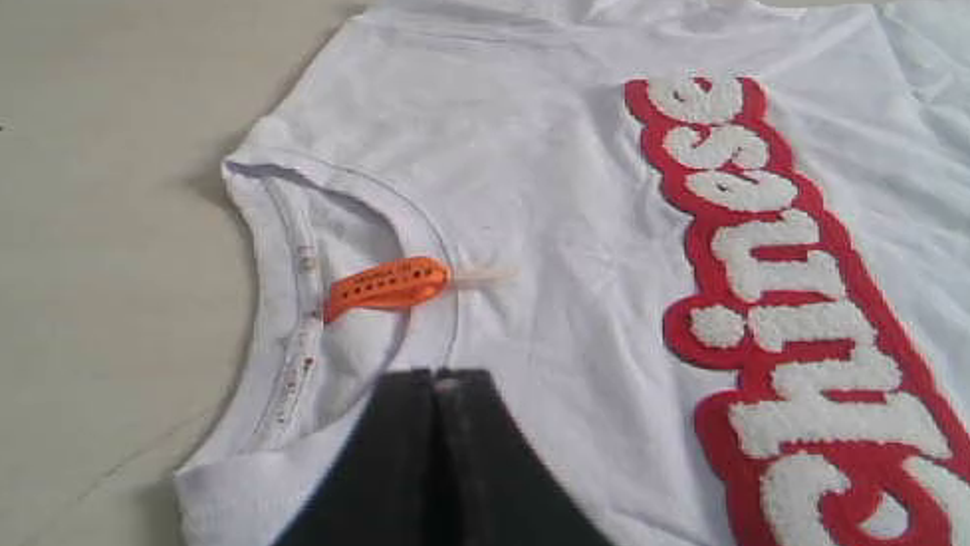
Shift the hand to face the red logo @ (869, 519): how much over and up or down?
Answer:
right: 13.2 centimeters, down: 12.5 centimeters
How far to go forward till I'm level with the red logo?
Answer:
about 13.9 centimeters
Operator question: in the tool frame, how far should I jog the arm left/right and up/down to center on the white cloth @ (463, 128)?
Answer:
right: 1.8 centimeters, down: 7.3 centimeters
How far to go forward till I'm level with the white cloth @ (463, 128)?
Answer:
about 36.2 centimeters
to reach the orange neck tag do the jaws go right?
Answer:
no
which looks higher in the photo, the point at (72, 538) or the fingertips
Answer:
the fingertips
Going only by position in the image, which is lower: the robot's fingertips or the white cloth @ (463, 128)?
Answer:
the robot's fingertips
